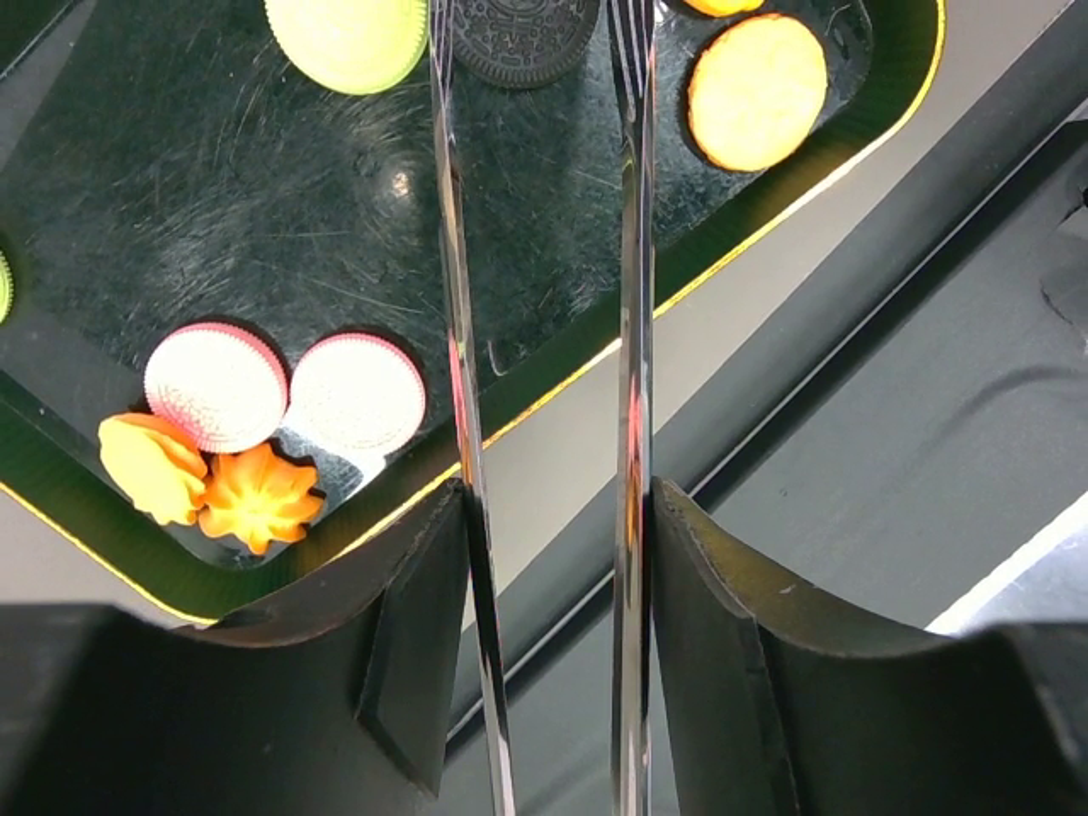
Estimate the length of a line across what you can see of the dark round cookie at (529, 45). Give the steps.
Real size ≈ 3.7 cm
Edge pixels: (454, 45), (585, 45)
Size in pixels = 585 − 454 = 131 px
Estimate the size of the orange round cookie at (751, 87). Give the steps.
Real size ≈ 4.0 cm
Edge pixels: (710, 46), (803, 139)
Size in pixels = √((803 − 710)² + (139 − 46)²) = 132 px
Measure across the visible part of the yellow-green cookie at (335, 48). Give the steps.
Real size ≈ 4.0 cm
Edge pixels: (281, 48), (425, 48)
Size in pixels = 425 − 281 = 144 px
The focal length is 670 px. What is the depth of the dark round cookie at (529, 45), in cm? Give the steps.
Distance from the camera = focal length × real size ÷ size in pixels = 670 × 3.7 ÷ 131 = 18.9 cm
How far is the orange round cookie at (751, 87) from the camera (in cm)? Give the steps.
Distance from the camera = focal length × real size ÷ size in pixels = 670 × 4.0 ÷ 132 = 20.3 cm
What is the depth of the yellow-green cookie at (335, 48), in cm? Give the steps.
Distance from the camera = focal length × real size ÷ size in pixels = 670 × 4.0 ÷ 144 = 18.6 cm
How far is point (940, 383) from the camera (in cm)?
24.9
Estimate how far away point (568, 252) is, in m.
0.219
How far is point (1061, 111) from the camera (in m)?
0.233
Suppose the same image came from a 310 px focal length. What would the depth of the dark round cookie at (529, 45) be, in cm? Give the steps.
Distance from the camera = focal length × real size ÷ size in pixels = 310 × 3.7 ÷ 131 = 8.8 cm
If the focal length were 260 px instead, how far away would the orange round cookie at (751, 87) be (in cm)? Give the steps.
Distance from the camera = focal length × real size ÷ size in pixels = 260 × 4.0 ÷ 132 = 7.9 cm
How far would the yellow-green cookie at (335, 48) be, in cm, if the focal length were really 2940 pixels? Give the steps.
Distance from the camera = focal length × real size ÷ size in pixels = 2940 × 4.0 ÷ 144 = 81.7 cm
